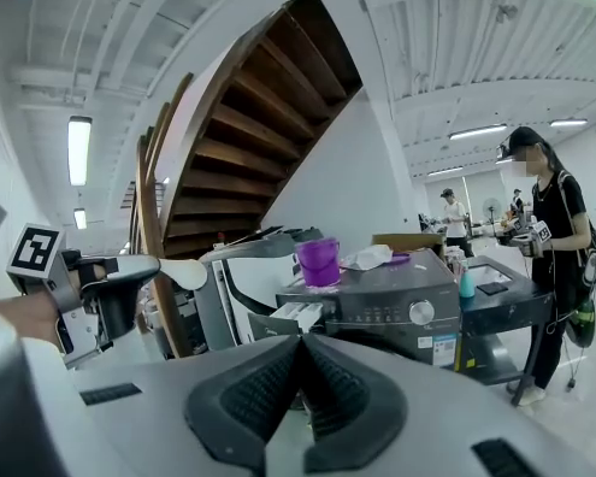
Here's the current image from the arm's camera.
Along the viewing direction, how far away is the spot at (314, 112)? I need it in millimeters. 1662
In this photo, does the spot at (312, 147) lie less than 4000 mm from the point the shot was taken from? yes
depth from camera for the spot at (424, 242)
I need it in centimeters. 119.5
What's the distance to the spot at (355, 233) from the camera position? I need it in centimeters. 184.8
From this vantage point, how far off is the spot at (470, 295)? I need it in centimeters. 69.8
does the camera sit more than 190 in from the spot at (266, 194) no
